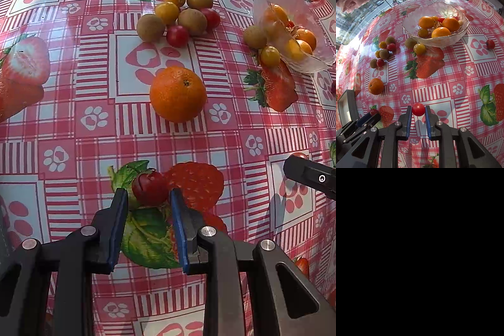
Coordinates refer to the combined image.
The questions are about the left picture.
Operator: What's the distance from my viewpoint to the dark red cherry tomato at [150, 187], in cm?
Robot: 11.6 cm
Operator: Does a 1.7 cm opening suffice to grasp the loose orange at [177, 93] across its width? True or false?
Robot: False
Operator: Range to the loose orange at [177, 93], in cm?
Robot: 11.6 cm
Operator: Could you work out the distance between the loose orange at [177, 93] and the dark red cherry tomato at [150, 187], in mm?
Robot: 59 mm
